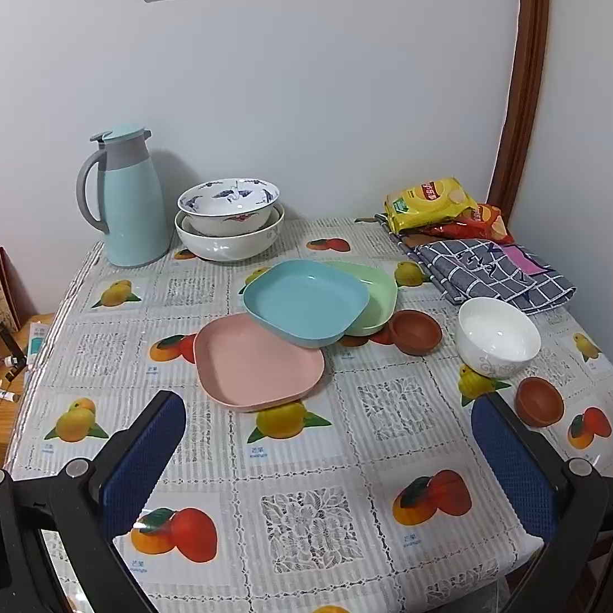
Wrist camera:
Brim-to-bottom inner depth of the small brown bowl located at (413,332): 1.8 cm
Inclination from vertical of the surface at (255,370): 87°
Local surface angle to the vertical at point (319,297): 83°
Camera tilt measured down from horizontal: 40°
